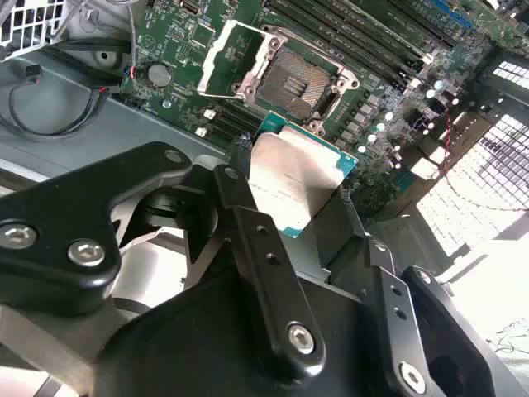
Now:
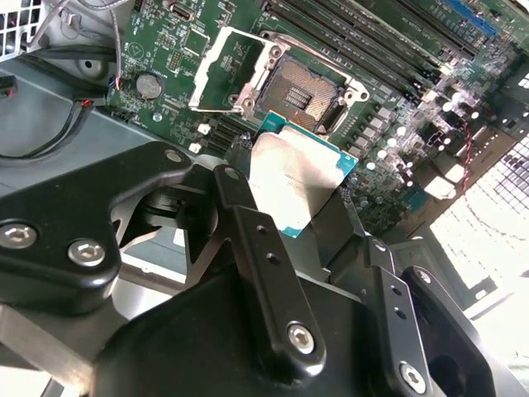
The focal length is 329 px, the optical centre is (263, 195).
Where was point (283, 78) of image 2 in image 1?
[282, 68]
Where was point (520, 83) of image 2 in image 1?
[494, 72]
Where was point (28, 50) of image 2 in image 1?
[51, 42]
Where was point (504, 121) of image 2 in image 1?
[482, 107]
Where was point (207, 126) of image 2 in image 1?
[213, 112]
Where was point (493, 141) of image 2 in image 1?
[471, 126]
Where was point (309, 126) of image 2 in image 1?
[305, 113]
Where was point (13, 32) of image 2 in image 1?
[40, 26]
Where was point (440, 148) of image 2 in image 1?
[425, 132]
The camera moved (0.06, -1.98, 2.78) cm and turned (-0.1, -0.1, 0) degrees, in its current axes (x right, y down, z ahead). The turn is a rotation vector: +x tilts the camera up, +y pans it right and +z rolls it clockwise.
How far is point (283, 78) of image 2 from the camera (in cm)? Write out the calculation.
Same point in image 1: (282, 68)
Lens distortion: small
Without the rotation = (282, 68) rotated by (0.1, 0.1, 0) degrees = (283, 67)
Shift in y = 67 - 78 = -11 px
Pixels from centre = 67 - 195 = -128 px
Depth = (focal length * move down - pixels from centre * move ahead) / shift = (329 * (-1.98) - (-128) * 2.78) / (-11) = (-651.42 - (-355.84)) / (-11) = -295.58 / (-11) = 26.9 cm
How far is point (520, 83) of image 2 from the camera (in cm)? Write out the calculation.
Same point in image 1: (494, 72)
Lens distortion: small
Without the rotation = (494, 72) rotated by (0.1, 0.1, 0) degrees = (495, 71)
Shift in x = 495 - 520 = -25 px
Pixels from centre = 495 - 263 = 232 px
Depth = (focal length * move right - pixels from centre * move ahead) / shift = (329 * 0.06 - 232 * 2.78) / (-25) = (19.74 - 644.96) / (-25) = -625.22 / (-25) = 25.0 cm
